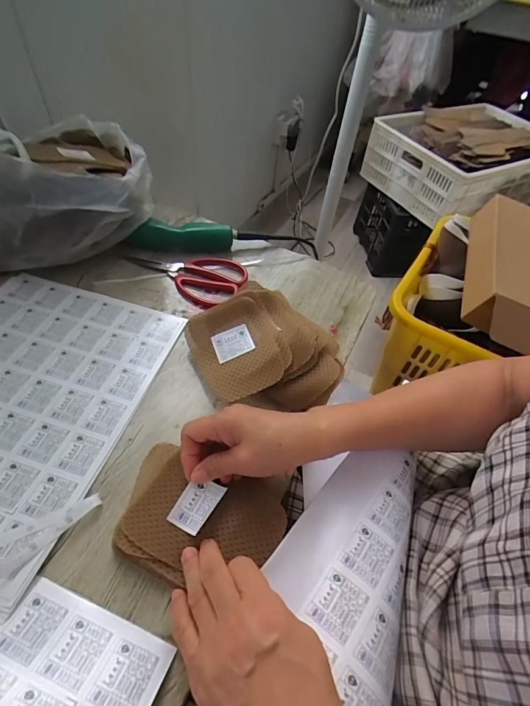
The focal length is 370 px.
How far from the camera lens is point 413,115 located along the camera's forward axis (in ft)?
4.605

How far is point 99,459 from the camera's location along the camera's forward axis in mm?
369

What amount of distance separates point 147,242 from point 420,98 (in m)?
1.802

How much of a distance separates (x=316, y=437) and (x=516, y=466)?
0.141 m

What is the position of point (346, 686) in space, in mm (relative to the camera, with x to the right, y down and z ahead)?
(53, 218, 240)

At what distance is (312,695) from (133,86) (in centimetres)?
135.1

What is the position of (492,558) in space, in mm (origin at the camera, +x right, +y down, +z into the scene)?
(136, 123, 219)

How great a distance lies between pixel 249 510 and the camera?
0.330 meters

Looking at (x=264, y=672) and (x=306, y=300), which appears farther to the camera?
(x=306, y=300)

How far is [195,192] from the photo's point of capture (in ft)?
5.032

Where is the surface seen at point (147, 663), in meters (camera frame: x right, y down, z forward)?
(-0.086, 0.227, 0.269)

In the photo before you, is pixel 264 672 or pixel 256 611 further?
pixel 256 611

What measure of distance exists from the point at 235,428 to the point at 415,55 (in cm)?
204.6

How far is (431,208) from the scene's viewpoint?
1245 millimetres

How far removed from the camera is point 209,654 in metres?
0.225

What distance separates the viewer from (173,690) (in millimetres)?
265

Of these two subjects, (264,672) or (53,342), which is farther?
(53,342)

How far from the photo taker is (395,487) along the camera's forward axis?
34.8 cm

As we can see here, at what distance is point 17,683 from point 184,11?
1.116 metres

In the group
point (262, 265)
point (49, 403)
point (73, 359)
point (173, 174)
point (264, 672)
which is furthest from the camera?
point (173, 174)

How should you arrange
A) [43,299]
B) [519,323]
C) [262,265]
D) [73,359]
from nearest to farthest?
[73,359], [43,299], [262,265], [519,323]

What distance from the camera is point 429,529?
343 millimetres

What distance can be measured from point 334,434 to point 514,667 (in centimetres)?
17.2
